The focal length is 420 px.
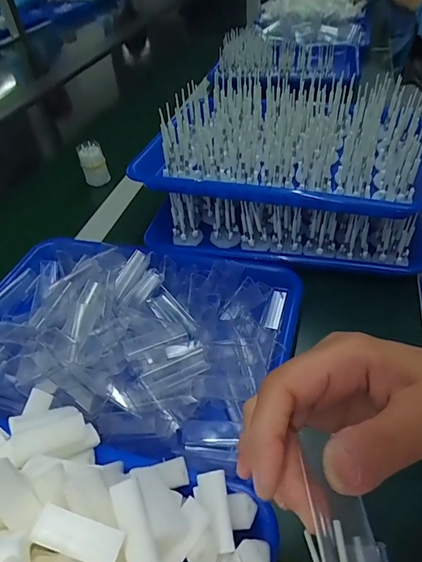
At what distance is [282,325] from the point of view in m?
0.398

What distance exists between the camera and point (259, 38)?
3.438ft

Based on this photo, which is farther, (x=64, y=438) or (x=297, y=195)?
(x=297, y=195)

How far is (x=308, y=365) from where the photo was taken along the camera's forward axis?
0.583 ft

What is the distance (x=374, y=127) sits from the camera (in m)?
0.545

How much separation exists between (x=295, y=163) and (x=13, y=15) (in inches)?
63.50

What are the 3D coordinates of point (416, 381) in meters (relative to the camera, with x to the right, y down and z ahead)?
(0.089, 0.044, 0.181)

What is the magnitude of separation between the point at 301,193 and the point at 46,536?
35.8cm

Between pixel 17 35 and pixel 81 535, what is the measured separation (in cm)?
190.5

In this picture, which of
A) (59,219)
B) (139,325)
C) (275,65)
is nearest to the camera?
(139,325)

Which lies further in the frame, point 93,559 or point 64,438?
point 64,438

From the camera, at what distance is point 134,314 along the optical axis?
15.77 inches

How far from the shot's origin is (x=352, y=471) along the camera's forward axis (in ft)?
0.488

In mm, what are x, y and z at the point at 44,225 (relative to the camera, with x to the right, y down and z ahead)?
(-885, -295, 2211)

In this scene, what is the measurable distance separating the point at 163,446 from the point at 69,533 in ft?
0.406

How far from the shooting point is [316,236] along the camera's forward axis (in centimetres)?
49.5

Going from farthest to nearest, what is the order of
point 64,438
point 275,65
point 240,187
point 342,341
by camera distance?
1. point 275,65
2. point 240,187
3. point 64,438
4. point 342,341

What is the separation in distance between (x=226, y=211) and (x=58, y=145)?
1801 mm

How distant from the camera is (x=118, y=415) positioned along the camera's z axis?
34.2cm

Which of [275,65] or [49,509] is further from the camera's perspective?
[275,65]

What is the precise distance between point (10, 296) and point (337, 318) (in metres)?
0.396

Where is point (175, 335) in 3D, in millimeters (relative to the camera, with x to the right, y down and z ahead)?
(-33, 51, 387)

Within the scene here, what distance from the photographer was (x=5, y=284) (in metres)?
0.473
